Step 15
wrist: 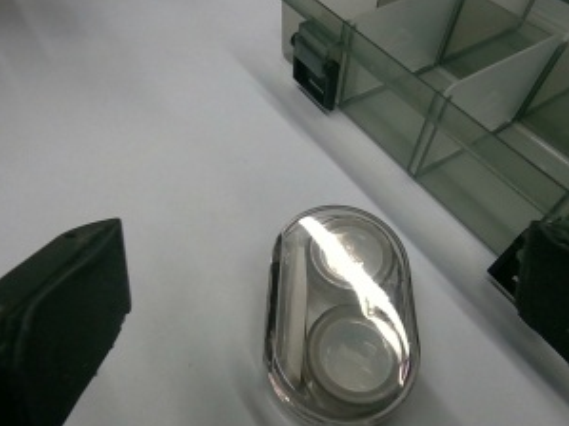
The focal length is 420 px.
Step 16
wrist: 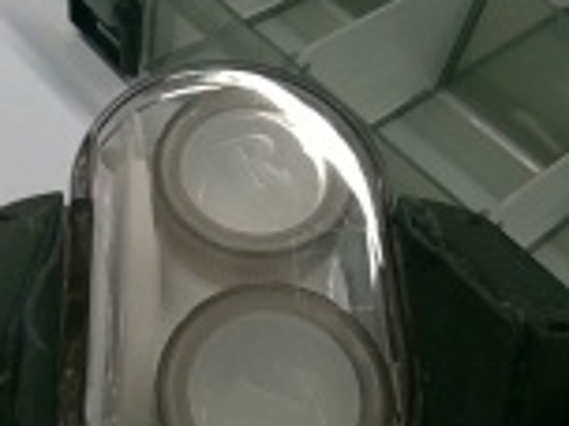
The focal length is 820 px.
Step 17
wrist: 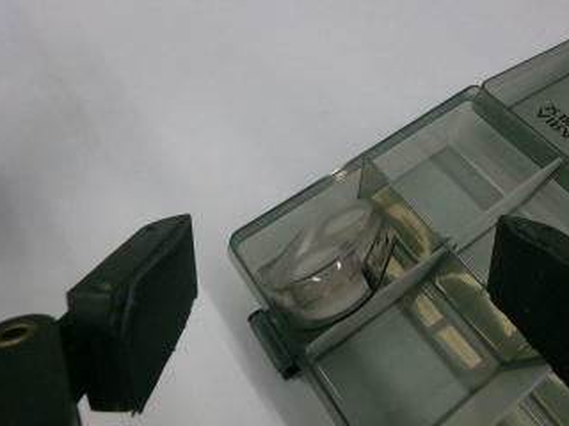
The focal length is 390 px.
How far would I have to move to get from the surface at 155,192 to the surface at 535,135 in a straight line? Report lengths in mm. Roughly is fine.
The direct distance between the surface at 155,192 and the surface at 535,135 works out to 181 millimeters.

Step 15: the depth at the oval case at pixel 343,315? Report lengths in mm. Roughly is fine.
The oval case at pixel 343,315 lies at roughly 114 millimeters from the camera.

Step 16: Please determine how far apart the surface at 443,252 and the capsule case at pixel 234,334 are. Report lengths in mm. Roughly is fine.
The distance of the surface at 443,252 from the capsule case at pixel 234,334 is about 23 millimeters.

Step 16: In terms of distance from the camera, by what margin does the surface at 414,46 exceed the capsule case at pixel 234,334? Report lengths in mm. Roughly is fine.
The range offset of the surface at 414,46 beyond the capsule case at pixel 234,334 is 119 millimeters.

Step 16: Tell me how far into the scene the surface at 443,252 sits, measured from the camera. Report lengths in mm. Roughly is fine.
The surface at 443,252 is at a depth of 86 millimeters.

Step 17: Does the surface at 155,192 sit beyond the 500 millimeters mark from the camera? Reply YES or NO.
NO

